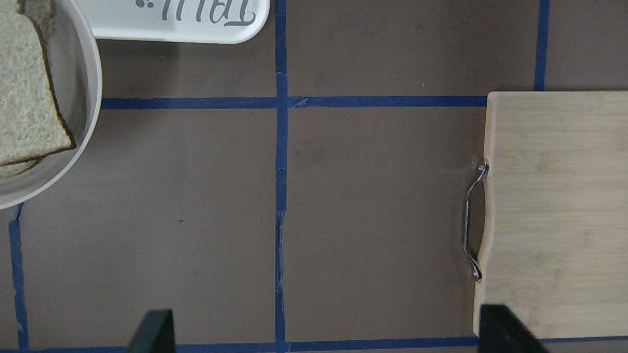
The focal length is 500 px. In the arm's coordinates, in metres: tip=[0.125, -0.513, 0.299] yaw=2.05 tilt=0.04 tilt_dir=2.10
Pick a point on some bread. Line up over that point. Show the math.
Bread: pixel (0, 118)
Going straight down, the gripper lands at: (287, 171)
Gap right in the image ≈ -0.189 m
Gap up in the image ≈ 0.058 m
Image right, in the arm's axes = (cos(yaw), sin(yaw)) = (cos(2.05), sin(2.05)) = (-0.461, 0.887)
Image up, in the arm's axes = (-sin(yaw), cos(yaw)) = (-0.887, -0.461)
Move = gap right × image right + gap up × image up = -0.189 × (-0.461, 0.887) + 0.058 × (-0.887, -0.461) = (0.036, -0.194) m
Goal = tip + move = (0.125, -0.513) + (0.036, -0.194) = (0.161, -0.707) m
Distance to move = √(0.036² + (-0.194)²) = 0.197 m
Lined up to begin with (within 0.02 m)? 0.197 ≥ 0.02, so no
